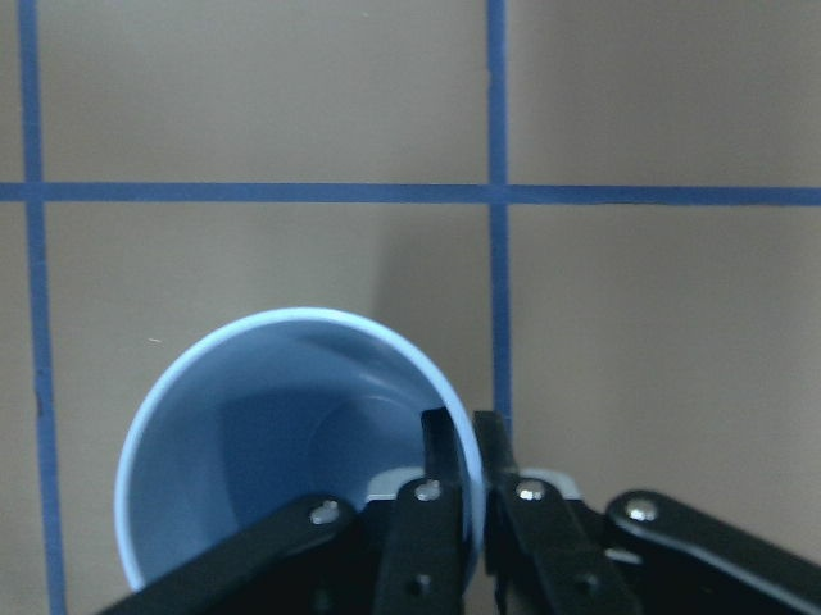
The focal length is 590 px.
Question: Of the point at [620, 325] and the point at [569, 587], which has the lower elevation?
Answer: the point at [620, 325]

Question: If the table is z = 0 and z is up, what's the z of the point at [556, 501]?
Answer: 7.1 in

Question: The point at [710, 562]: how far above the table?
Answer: 7.7 in

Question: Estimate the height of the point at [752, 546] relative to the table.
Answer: 7.6 in

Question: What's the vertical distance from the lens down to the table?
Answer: 11.3 in

